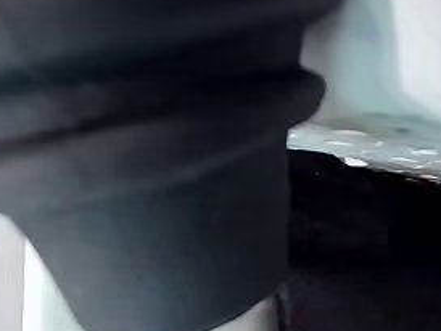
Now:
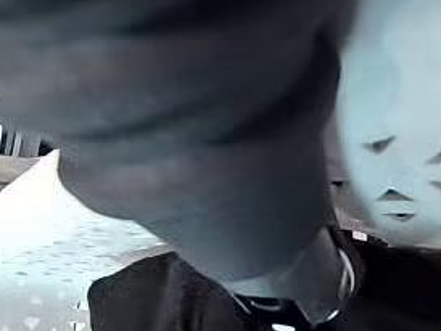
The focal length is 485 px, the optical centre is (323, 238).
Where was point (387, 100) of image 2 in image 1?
moved
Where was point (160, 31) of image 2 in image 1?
on the gripper
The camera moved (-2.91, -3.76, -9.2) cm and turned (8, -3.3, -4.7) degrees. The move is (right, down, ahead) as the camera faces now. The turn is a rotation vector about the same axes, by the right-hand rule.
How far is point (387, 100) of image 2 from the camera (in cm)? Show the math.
Same point in image 1: it moved, so can't triangulate
Estimated depth ≈ 7.6 cm
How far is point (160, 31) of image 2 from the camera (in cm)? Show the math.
Same point in image 1: it moves with the camera, so can't triangulate
Estimated depth ≈ 4.7 cm
